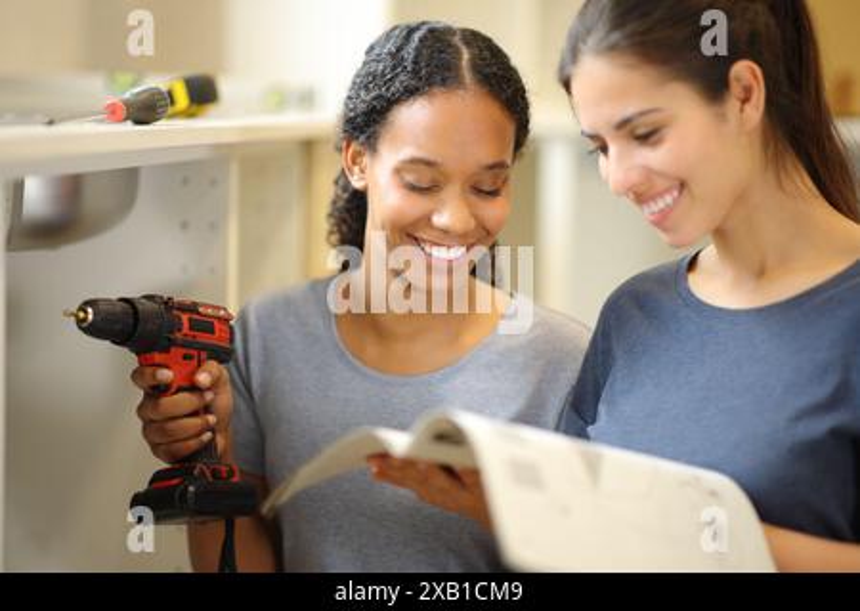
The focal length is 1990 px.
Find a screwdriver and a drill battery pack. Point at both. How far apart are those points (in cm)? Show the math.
Screwdriver: at (132, 107), depth ≈ 194.4 cm
Drill battery pack: at (197, 493), depth ≈ 185.5 cm
Difference in the image plane ≈ 37.6 cm
Depth difference = 194.4 - 185.5 = 8.9 cm
Straight-line distance = √(difference in the image plane² + depth difference²) = √(37.6² + 8.9²) = 38.6 cm
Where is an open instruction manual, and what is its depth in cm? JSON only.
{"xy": [570, 495], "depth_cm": 156.1}
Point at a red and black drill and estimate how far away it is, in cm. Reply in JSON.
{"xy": [182, 356], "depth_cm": 187.8}
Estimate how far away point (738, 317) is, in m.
1.80
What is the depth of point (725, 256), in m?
1.84
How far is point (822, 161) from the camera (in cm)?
182.9
